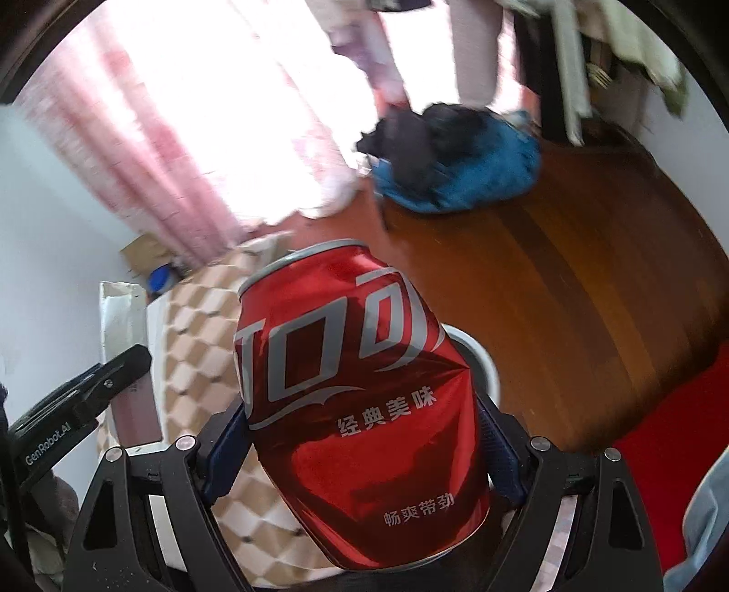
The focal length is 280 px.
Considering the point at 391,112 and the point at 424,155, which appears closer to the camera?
the point at 424,155

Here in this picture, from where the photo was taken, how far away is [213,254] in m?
1.003

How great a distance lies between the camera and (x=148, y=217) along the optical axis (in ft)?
2.395

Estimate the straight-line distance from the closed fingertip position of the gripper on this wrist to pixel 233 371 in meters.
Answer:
0.300

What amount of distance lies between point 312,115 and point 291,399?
96.6 cm

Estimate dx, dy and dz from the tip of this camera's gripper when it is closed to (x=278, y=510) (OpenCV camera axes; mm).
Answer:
(-104, 208, 137)

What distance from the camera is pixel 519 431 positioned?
3.05 inches

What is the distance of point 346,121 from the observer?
0.869 metres

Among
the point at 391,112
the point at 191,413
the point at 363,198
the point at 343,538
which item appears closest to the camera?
the point at 343,538

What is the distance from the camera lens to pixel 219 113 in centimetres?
67.3

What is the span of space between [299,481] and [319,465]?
10 millimetres

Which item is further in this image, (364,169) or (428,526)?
(364,169)

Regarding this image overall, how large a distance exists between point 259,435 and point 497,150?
932 mm

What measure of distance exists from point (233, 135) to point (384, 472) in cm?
104.9

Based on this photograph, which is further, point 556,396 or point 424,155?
point 424,155

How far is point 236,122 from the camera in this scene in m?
0.714

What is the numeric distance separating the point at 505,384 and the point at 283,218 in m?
1.077

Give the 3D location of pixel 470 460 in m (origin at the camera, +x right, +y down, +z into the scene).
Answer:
(0.037, 0.052, 0.081)

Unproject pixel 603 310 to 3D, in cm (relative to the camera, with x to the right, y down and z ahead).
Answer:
(72.0, 0.4, 61.4)

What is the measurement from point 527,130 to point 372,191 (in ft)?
2.188

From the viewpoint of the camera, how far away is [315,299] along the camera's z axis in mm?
89

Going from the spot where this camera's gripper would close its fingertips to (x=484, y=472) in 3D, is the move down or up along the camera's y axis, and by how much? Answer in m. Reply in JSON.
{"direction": "down", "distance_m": 0.024}

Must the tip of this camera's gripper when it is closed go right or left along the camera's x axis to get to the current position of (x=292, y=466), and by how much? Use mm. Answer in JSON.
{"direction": "left", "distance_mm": 26}

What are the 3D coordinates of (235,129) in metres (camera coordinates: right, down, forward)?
(-0.431, -0.609, 0.740)

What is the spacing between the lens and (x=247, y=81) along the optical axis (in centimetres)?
57.7

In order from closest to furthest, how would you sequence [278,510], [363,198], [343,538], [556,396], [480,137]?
[343,538], [278,510], [556,396], [480,137], [363,198]

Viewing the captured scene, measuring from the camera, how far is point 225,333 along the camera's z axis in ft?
1.305
